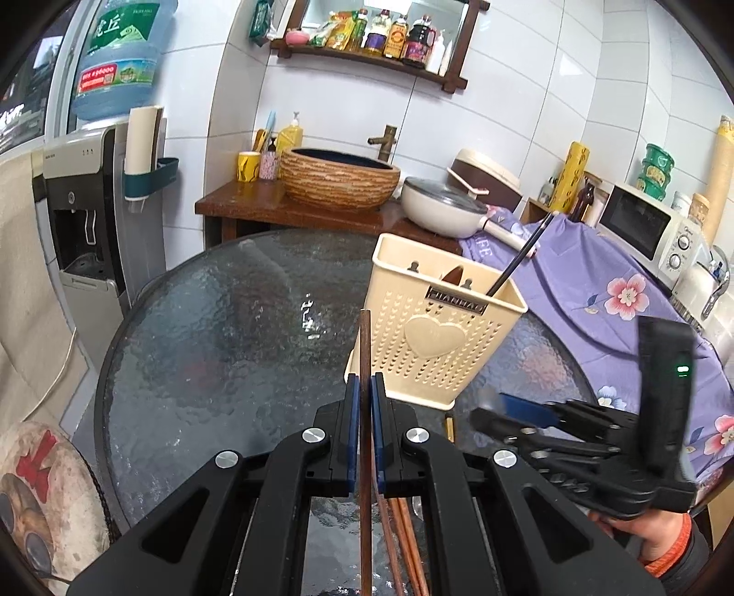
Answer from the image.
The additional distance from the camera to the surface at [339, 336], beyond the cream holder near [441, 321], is 0.135 m.
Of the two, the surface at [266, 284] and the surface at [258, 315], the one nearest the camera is the surface at [258, 315].
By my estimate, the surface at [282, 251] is 0.524 m from the camera.
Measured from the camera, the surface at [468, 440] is 0.279 m away.
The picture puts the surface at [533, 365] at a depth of 0.420 m.
